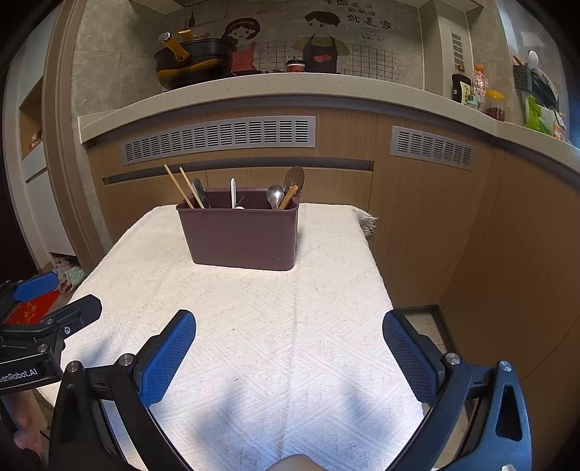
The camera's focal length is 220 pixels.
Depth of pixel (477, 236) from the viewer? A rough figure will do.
55 cm

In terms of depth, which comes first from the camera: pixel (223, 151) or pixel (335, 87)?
Pixel (335, 87)

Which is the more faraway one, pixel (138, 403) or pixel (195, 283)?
Pixel (195, 283)

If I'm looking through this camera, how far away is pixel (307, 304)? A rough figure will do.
29 cm

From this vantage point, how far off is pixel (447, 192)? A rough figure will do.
52 cm

